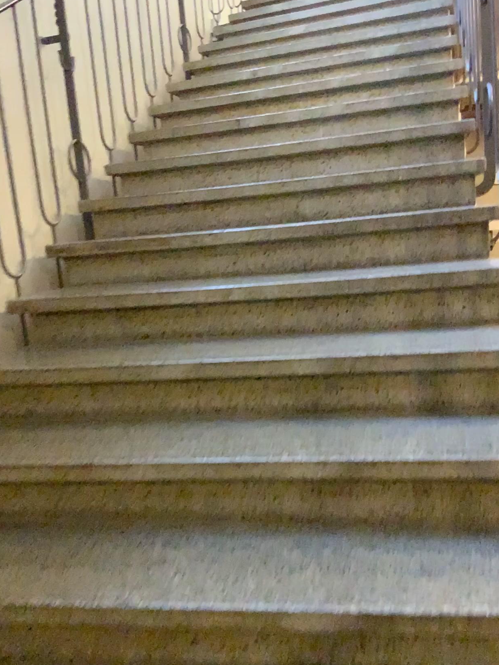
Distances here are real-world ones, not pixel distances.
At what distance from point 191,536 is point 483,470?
661mm

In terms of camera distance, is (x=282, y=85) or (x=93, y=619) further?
(x=282, y=85)

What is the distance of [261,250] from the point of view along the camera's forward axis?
2.29m

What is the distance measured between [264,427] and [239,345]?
277 mm

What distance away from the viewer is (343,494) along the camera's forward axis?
4.69ft

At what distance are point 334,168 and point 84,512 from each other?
167 cm

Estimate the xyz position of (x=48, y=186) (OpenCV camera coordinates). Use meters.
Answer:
(-0.83, -0.60, 2.68)

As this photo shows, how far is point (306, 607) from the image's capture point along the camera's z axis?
1211 millimetres

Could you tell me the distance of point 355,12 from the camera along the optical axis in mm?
4179

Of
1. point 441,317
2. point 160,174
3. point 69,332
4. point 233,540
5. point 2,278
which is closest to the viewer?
point 233,540

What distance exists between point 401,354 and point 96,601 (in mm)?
909

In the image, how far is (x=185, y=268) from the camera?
7.37ft

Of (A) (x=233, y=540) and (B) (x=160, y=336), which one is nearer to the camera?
(A) (x=233, y=540)

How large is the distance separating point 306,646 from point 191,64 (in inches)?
150

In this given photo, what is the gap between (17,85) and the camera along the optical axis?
249 cm

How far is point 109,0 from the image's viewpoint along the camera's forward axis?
3.18 meters

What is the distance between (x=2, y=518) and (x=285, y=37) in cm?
366

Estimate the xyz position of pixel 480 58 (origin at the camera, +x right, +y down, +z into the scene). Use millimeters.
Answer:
(896, -1061, 2513)

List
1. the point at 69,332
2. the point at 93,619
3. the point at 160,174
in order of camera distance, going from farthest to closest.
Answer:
the point at 160,174
the point at 69,332
the point at 93,619

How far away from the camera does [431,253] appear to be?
2.14 metres

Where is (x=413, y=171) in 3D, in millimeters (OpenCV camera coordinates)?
(619, -608, 2446)

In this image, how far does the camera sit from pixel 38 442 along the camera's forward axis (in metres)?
1.67

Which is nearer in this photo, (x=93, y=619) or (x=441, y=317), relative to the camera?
(x=93, y=619)
